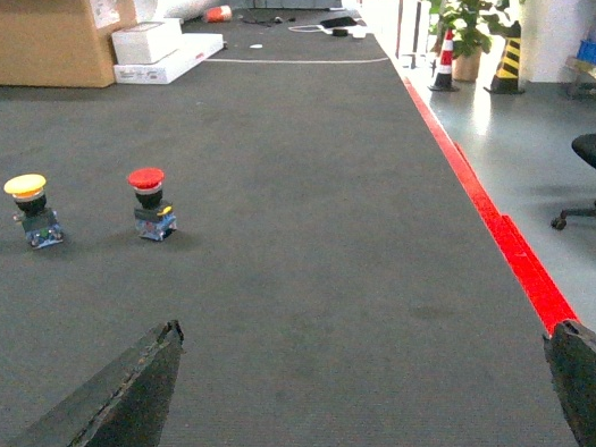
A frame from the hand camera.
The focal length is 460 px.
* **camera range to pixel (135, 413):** 81 millimetres
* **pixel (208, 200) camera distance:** 633 millimetres
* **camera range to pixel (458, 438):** 311 millimetres
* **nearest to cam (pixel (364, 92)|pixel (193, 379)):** Pixel (193, 379)
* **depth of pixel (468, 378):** 355 millimetres
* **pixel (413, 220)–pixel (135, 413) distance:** 534 millimetres
